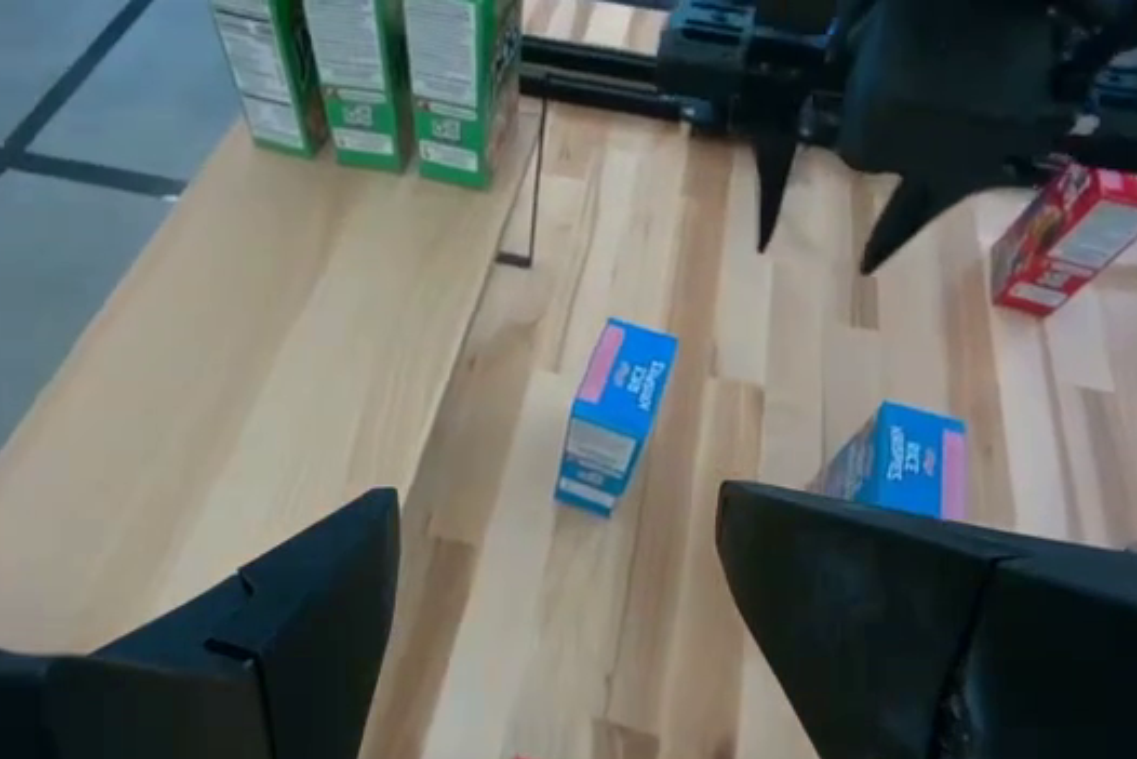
> For someone facing the lens head-on, which arm, left or right, would have to reach across their body to touch the red box near x=1097, y=206?
right
> Is the horizontal gap from the green cereal box near x=381, y=109 to the right edge bigger than half the image width?
yes
